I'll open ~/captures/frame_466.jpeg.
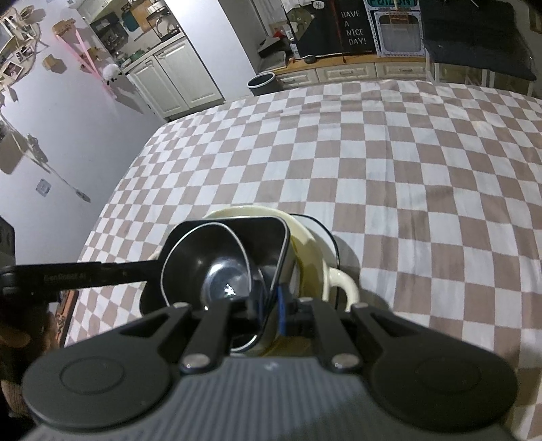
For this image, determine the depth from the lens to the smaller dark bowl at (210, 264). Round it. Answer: 22 centimetres
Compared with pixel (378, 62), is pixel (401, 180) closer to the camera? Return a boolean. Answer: true
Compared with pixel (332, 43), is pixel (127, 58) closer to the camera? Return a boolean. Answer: false
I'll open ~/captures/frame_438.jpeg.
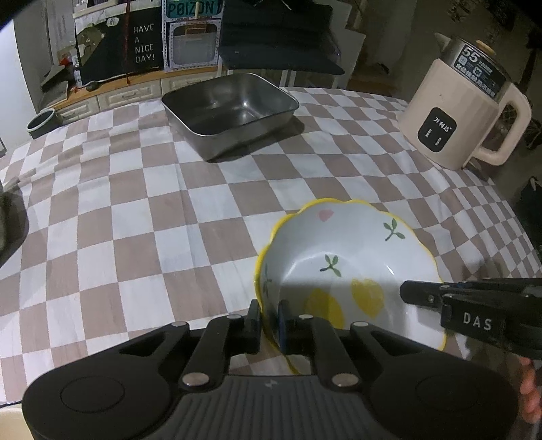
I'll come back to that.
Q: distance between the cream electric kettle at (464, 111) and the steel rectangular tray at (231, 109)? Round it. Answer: 34 centimetres
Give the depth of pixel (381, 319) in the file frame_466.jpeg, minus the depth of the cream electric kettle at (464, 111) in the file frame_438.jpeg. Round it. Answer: -17 centimetres
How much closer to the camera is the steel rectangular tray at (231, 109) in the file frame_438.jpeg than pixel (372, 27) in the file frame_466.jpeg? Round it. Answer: 95 centimetres
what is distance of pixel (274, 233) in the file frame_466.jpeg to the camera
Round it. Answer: 20 centimetres
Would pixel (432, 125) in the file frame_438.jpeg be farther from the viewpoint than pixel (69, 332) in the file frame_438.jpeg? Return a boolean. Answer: true
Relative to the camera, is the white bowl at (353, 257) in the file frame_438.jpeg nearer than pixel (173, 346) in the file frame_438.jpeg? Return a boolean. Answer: false
